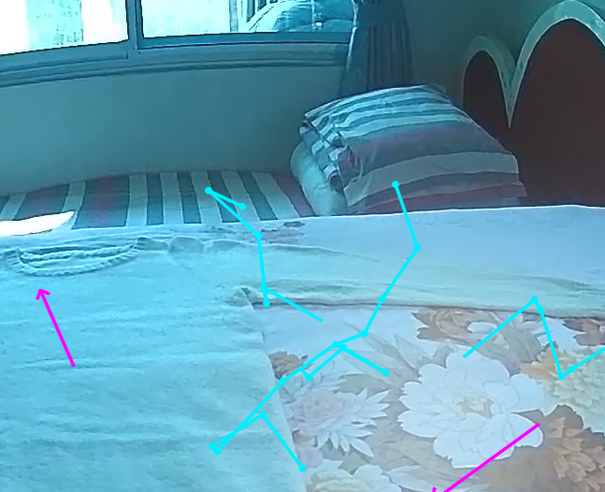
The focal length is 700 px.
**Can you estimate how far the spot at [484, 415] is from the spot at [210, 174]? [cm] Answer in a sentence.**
Measured in 3D, the distance from the spot at [210, 174] to the spot at [484, 415] is 196 centimeters.

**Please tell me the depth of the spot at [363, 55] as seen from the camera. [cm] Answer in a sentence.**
In this image, the depth of the spot at [363, 55] is roughly 233 centimeters.

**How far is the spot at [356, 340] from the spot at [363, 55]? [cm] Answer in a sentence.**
Going straight from the spot at [356, 340] to the spot at [363, 55] covers 188 centimeters.

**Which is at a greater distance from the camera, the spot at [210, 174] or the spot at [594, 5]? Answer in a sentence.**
Looking at the spot at [210, 174] and the spot at [594, 5], the one further back is the spot at [210, 174].

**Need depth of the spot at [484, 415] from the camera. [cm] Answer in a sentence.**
In this image, the depth of the spot at [484, 415] is roughly 51 centimeters.

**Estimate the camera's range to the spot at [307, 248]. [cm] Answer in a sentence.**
Seen from the camera, the spot at [307, 248] lies at a depth of 83 centimeters.

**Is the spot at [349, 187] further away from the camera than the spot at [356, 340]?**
yep

